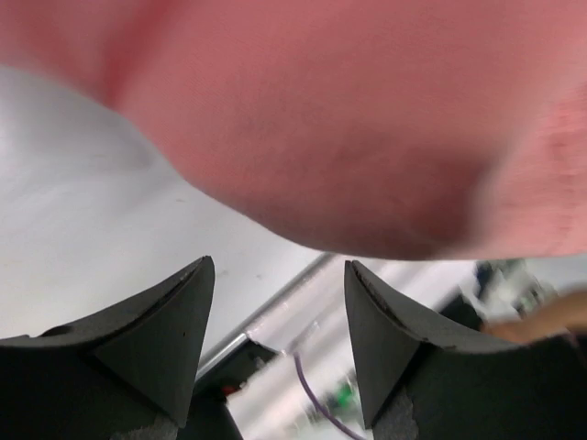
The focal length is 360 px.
> Find the depth of the spot at <315, 261>.
33.3 centimeters.
> Depth estimate for the spot at <299, 95>, please.
5.9 centimeters.
> 3.6 centimeters — is the spot at <487, 225> closer than that to the camera? Reply YES or NO.
NO.
> Tell me which of the spot at <193, 300> and the spot at <565, 228> sits nearer to the lens.
The spot at <565, 228>.
> Estimate the distance from the camera to the spot at <271, 398>.
54.1 centimeters.
> Find the depth of the spot at <244, 164>.
7.1 centimeters.
